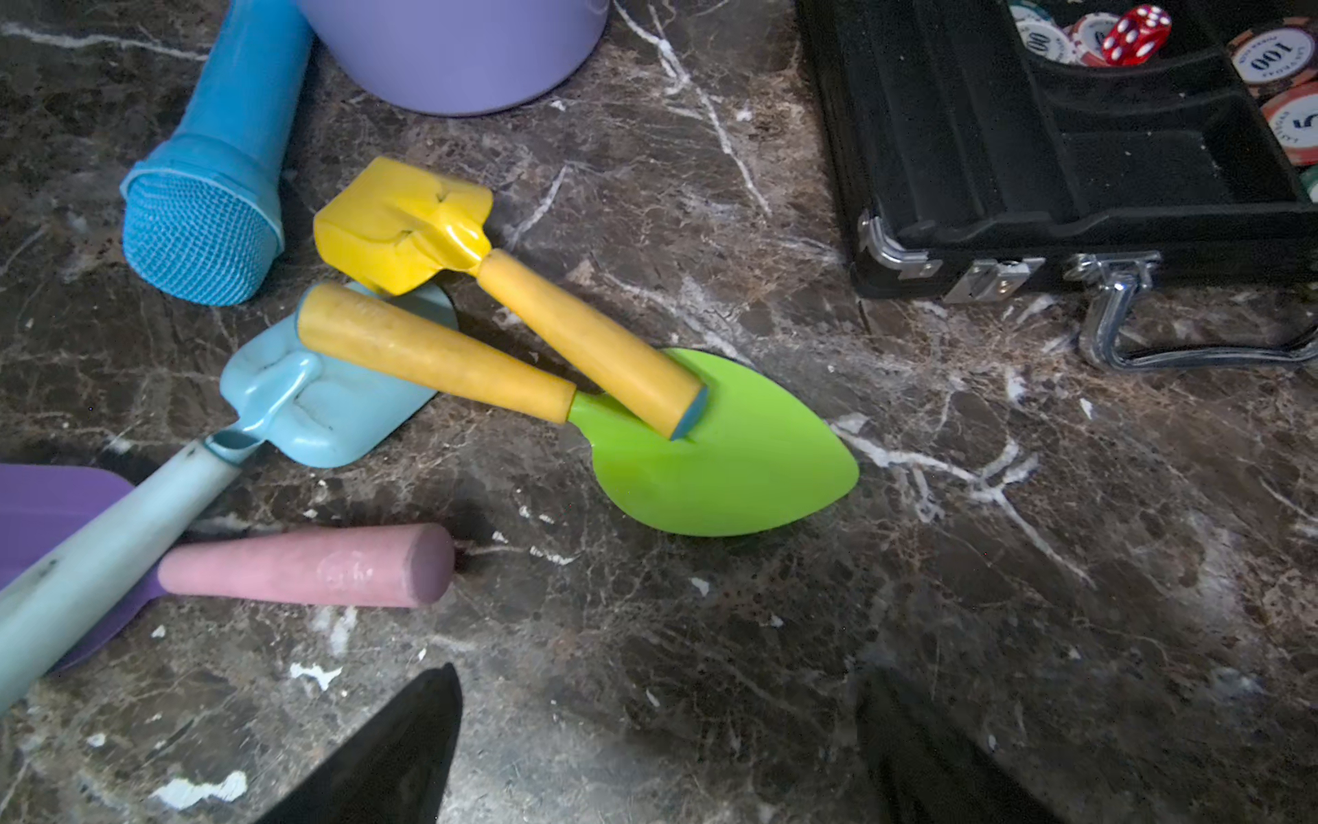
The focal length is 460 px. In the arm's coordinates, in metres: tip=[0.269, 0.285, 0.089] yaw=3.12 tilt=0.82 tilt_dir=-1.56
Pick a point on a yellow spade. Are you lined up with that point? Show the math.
Yellow spade: at (400, 224)
Going straight down, the gripper lands at: (662, 651)
Gap right in the image ≈ -0.110 m
Gap up in the image ≈ 0.154 m
Image right, in the arm's axes = (cos(yaw), sin(yaw)) = (cos(3.12), sin(3.12)) = (-1.000, 0.022)
Image up, in the arm's axes = (-sin(yaw), cos(yaw)) = (-0.022, -1.000)
Move = gap right * image right + gap up * image up = -0.110 * (-1.000, 0.022) + 0.154 * (-0.022, -1.000) = (0.107, -0.156) m
Target = tip + move = (0.269, 0.285) + (0.107, -0.156) = (0.376, 0.129) m
Distance to move = sqrt(0.107^2 + (-0.156)^2) = 0.189 m
Lined up (within 0.02 m)? 0.189 >= 0.02, so no
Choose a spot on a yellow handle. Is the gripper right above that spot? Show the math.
Yellow handle: at (359, 330)
Going straight down, the gripper lands at: (662, 651)
Gap right in the image ≈ -0.111 m
Gap up in the image ≈ 0.103 m
Image right, in the arm's axes = (cos(yaw), sin(yaw)) = (cos(3.12), sin(3.12)) = (-1.000, 0.022)
Image up, in the arm's axes = (-sin(yaw), cos(yaw)) = (-0.022, -1.000)
Move = gap right * image right + gap up * image up = -0.111 * (-1.000, 0.022) + 0.103 * (-0.022, -1.000) = (0.109, -0.105) m
Target = tip + move = (0.269, 0.285) + (0.109, -0.105) = (0.378, 0.180) m
Distance to move = sqrt(0.109^2 + (-0.105)^2) = 0.151 m
Lined up (within 0.02 m)? 0.151 >= 0.02, so no
